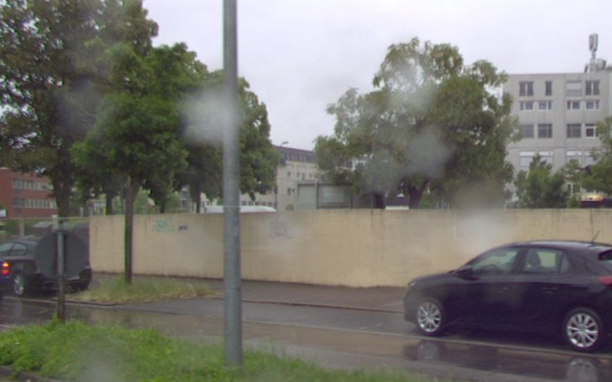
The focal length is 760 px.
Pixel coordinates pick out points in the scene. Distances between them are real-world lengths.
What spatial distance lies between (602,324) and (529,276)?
1.17 metres

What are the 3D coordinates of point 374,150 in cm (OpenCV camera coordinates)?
(187, -104, 2032)

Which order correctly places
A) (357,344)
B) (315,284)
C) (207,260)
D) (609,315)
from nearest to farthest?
(609,315) → (357,344) → (315,284) → (207,260)

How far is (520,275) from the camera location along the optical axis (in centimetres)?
1031

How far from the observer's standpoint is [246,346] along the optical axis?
70.0 ft

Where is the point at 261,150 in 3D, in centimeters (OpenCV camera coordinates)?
(-311, -291, 5794)

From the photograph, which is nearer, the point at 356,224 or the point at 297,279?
the point at 356,224

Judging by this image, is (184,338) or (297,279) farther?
(184,338)

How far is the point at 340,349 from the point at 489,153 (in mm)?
6025

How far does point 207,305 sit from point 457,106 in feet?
25.9

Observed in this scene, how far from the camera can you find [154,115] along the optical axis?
63.2ft

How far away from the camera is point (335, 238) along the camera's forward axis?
19167mm

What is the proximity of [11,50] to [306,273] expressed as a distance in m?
19.2

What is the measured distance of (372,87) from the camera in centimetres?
2317

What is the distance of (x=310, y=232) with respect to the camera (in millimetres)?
19845

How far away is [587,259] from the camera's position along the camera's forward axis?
9778 mm

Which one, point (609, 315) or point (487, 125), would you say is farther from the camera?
point (487, 125)

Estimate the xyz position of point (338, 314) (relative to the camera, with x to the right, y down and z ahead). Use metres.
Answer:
(0.64, 2.24, 14.31)

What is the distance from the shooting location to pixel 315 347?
770 inches

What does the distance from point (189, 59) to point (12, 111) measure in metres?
16.2

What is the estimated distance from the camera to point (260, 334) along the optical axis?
2109cm

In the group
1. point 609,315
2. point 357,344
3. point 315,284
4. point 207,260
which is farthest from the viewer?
point 207,260

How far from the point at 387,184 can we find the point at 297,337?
4520 millimetres
